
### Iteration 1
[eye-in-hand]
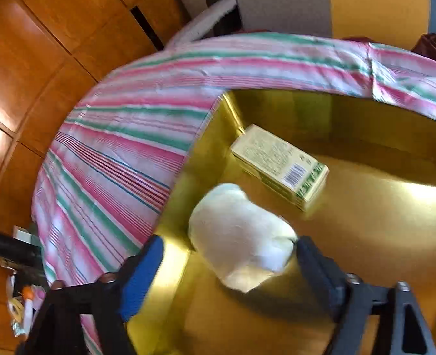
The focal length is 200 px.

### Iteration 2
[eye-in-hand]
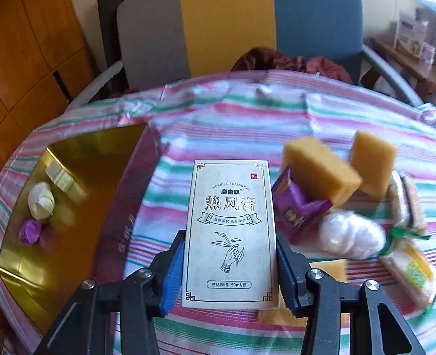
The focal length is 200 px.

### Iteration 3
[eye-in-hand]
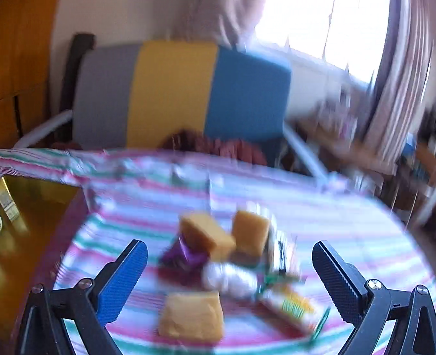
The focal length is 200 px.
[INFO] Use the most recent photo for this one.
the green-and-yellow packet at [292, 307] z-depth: 201 mm
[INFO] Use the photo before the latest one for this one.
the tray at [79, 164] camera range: 306 mm
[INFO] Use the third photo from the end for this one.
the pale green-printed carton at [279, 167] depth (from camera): 135 mm
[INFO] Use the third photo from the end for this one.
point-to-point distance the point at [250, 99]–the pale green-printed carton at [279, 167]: 69 mm
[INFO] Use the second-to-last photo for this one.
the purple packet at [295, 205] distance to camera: 161 mm
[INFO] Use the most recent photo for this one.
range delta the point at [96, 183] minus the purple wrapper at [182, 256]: 118 mm
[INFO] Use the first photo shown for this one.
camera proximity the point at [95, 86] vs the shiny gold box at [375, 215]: the shiny gold box at [375, 215]
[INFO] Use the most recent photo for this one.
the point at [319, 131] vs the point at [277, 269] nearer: the point at [277, 269]
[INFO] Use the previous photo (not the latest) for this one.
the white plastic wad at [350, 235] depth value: 138 mm
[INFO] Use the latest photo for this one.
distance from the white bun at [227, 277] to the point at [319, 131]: 1060 mm
